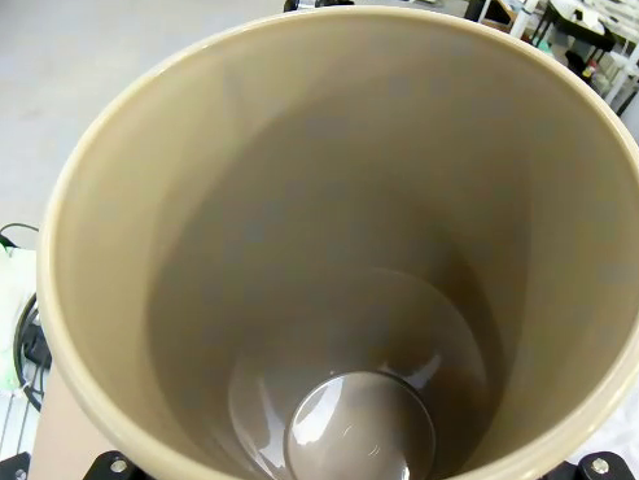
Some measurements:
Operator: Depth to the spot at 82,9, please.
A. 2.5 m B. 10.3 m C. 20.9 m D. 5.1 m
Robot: A
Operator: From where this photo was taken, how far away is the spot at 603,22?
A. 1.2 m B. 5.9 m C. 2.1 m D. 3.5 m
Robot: C
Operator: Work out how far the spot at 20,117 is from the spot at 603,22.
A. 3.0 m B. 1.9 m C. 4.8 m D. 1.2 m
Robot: A
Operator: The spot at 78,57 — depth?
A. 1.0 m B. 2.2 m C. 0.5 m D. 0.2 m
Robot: B
